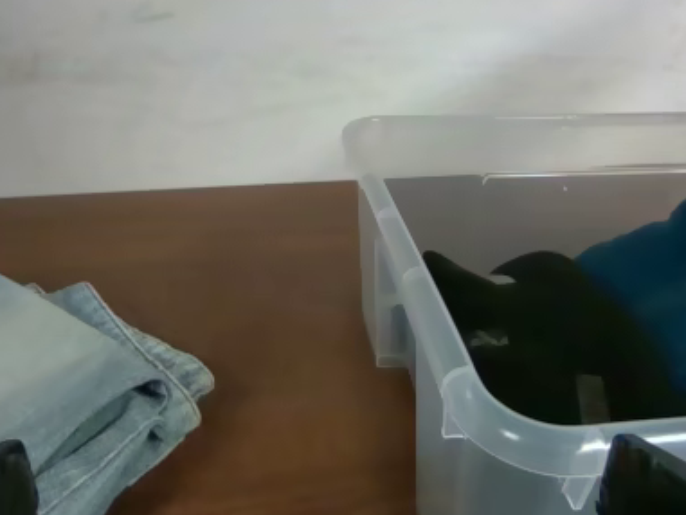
### Give the depth of pixel (x=166, y=271) relative to the camera. (in cm)
I'd say 46.1 cm.

### Which of pixel (x=595, y=40) and pixel (x=404, y=398) is the camera farther from?
It would be pixel (x=595, y=40).

### I need to know which is nearer the camera, pixel (x=521, y=461) or pixel (x=319, y=458).
Looks like pixel (x=521, y=461).

### Pixel (x=152, y=218) is how far from the camera in cm?
I'd say 53.8 cm.

### Find the distance between pixel (x=152, y=218) and pixel (x=319, y=458). (in cm)
31.8 cm

### distance from pixel (x=166, y=271) to pixel (x=388, y=487) in cm?
Approximately 25.7 cm.

